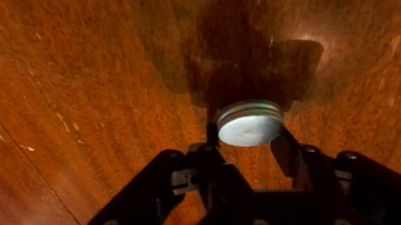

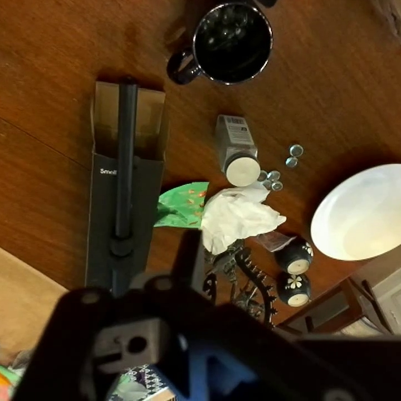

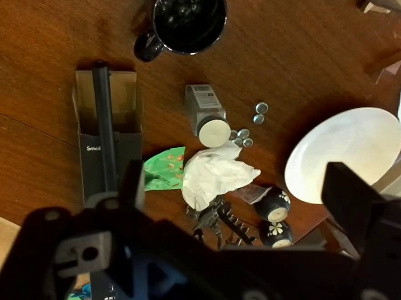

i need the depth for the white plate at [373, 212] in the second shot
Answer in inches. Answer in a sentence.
The camera is separated from the white plate at [373, 212] in the second shot by 28.5 inches.
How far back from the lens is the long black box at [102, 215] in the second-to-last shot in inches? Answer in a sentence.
Relative to the camera, the long black box at [102, 215] in the second-to-last shot sits at a depth of 21.7 inches.
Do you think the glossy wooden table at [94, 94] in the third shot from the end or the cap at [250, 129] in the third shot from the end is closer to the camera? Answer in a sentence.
Checking the glossy wooden table at [94, 94] in the third shot from the end against the cap at [250, 129] in the third shot from the end, the one with less depth is the cap.
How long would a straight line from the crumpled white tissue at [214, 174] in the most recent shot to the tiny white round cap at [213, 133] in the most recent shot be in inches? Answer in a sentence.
The estimated distance from the tiny white round cap at [213, 133] in the most recent shot to the crumpled white tissue at [214, 174] in the most recent shot is 6.7 inches.
